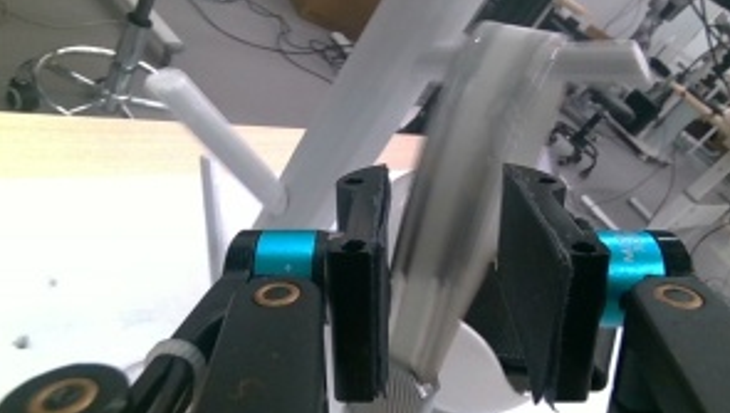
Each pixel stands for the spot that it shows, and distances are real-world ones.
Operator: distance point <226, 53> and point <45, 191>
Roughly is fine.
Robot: 174 cm.
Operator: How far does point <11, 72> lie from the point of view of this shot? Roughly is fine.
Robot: 128 cm.
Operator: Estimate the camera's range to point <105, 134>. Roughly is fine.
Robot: 35 cm.
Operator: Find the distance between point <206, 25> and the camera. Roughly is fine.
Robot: 198 cm.
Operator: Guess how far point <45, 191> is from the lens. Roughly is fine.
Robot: 28 cm.
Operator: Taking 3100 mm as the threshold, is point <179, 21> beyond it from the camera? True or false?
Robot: False.
